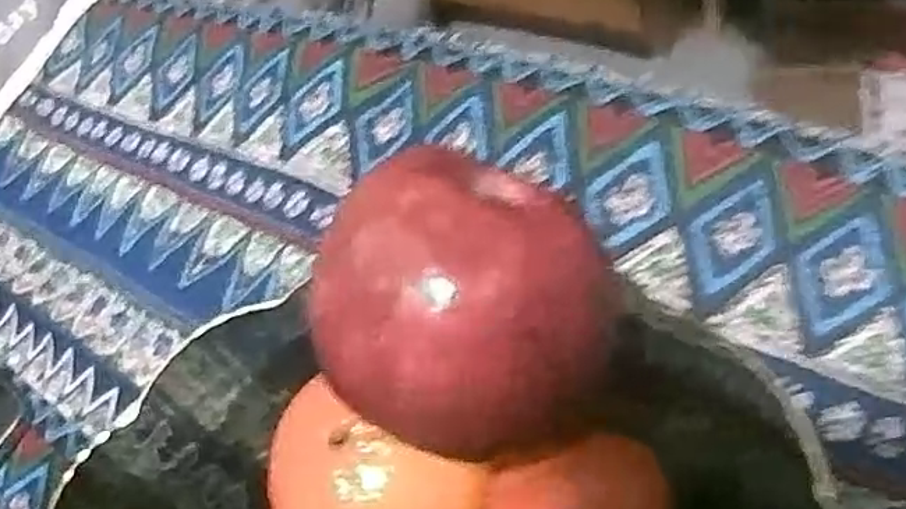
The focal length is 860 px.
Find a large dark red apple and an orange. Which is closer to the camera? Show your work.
Large dark red apple: pixel (464, 306), depth ≈ 17.2 cm
Orange: pixel (356, 501), depth ≈ 21.3 cm
Depths: 17.2 < 21.3
Answer: large dark red apple
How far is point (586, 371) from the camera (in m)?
0.19
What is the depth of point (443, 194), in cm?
17.7
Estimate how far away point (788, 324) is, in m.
0.24
